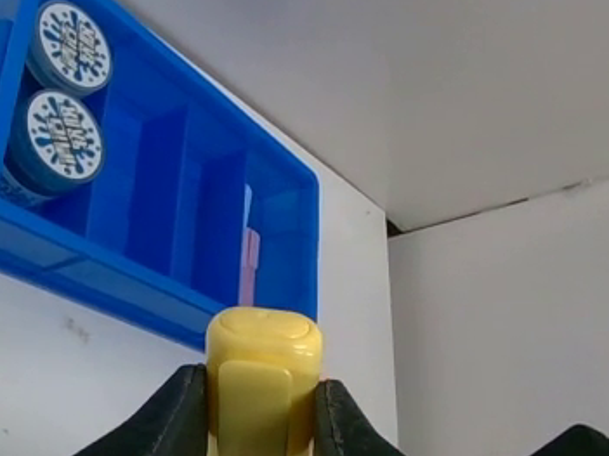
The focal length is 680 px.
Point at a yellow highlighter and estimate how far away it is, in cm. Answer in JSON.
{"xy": [262, 351], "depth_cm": 13.4}
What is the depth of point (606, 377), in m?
0.856
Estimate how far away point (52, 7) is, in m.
0.450
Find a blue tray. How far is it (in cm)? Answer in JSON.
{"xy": [143, 243], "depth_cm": 55.3}
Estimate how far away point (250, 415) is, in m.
0.140
